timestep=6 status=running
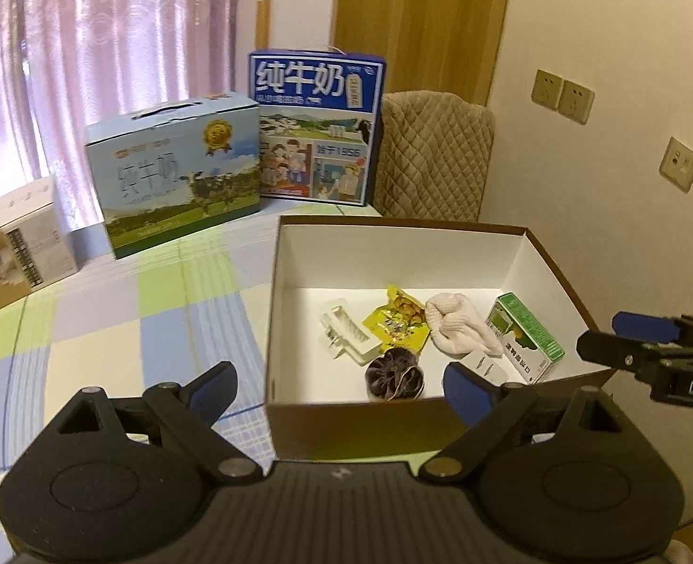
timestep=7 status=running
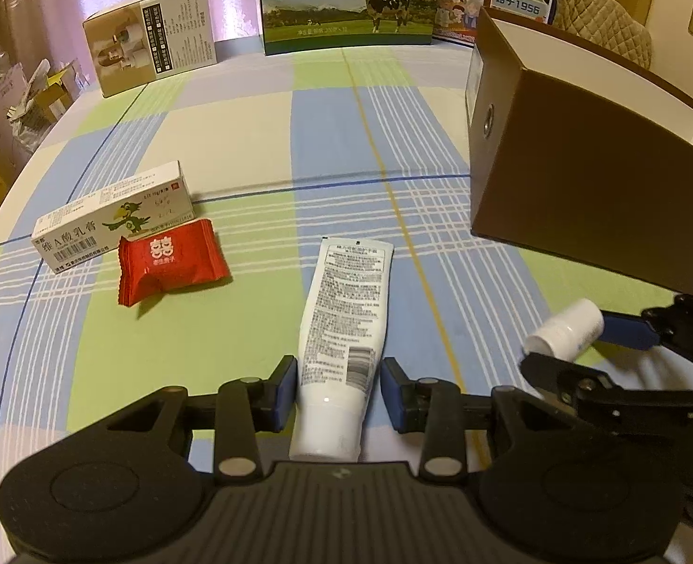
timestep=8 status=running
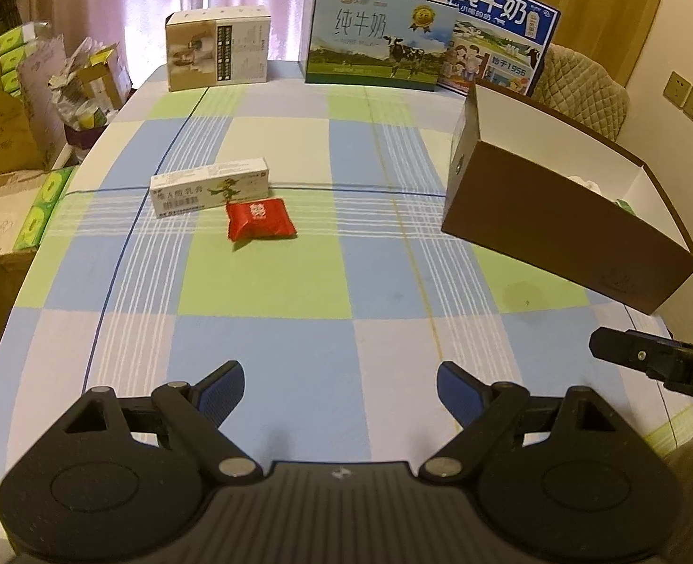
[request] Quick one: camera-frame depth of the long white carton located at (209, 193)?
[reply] 341 mm
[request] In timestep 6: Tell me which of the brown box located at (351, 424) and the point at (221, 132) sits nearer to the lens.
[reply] The brown box located at (351, 424)
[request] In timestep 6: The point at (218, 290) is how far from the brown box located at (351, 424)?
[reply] 297 mm
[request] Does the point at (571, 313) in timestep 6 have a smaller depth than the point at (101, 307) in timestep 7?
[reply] Nope
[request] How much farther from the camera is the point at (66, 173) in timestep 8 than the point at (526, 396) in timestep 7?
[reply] 523 mm
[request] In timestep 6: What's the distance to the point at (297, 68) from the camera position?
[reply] 497 mm
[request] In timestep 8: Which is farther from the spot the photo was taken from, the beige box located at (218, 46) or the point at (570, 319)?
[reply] The beige box located at (218, 46)
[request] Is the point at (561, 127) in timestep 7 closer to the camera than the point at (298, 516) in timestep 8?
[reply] Nope
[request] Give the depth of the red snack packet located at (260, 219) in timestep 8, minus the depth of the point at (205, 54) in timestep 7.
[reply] -76 mm
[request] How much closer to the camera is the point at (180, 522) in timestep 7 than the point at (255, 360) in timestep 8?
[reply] 216 mm
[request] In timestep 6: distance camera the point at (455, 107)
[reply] 769 mm
